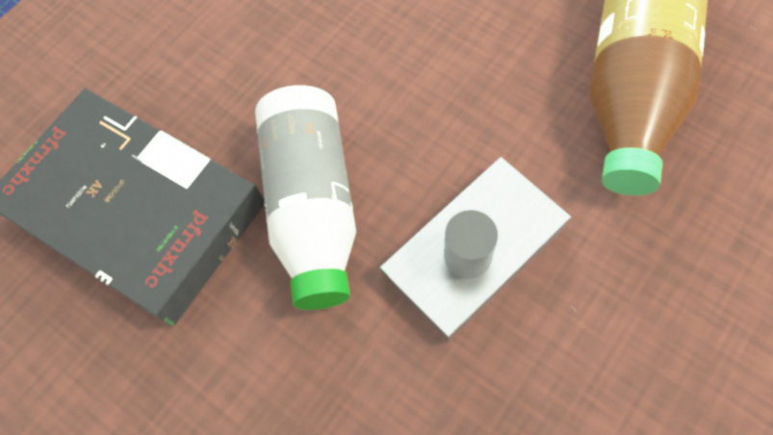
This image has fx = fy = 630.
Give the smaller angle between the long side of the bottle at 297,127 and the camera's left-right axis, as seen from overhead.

80 degrees

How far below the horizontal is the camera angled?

67 degrees

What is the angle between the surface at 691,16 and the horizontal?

32 degrees

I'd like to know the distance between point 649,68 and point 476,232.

131 mm

